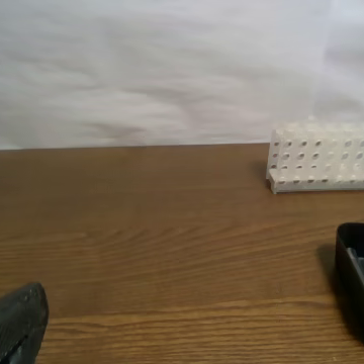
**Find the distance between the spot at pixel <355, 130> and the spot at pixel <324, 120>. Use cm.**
18 cm.

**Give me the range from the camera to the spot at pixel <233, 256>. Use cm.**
37 cm.

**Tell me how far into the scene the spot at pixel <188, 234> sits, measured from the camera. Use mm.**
404 mm.

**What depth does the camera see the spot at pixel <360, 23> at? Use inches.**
22 in.

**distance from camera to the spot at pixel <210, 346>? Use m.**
0.27 m.

